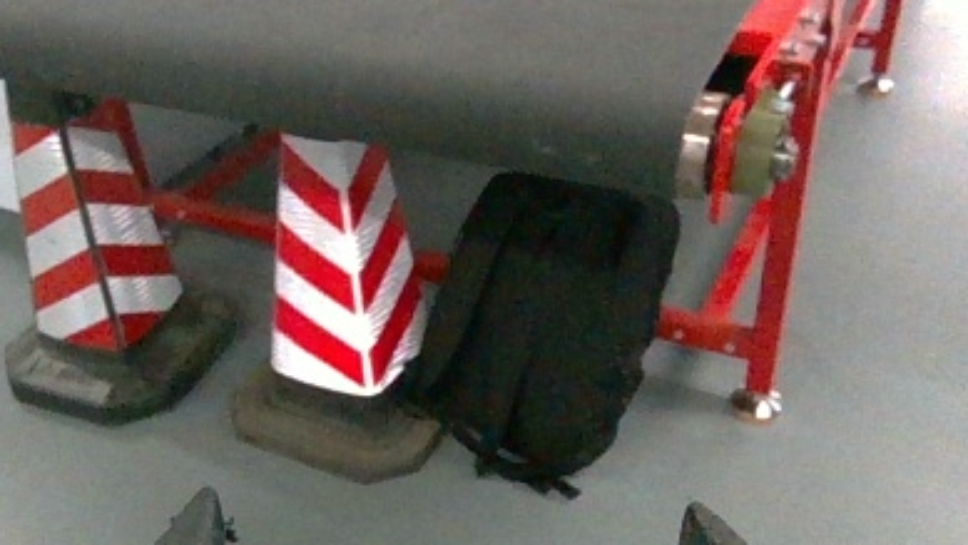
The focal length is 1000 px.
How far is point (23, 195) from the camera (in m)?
1.631
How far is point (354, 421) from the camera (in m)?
1.615
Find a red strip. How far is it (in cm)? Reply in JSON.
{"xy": [294, 252], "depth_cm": 150.0}
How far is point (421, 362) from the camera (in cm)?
156.7
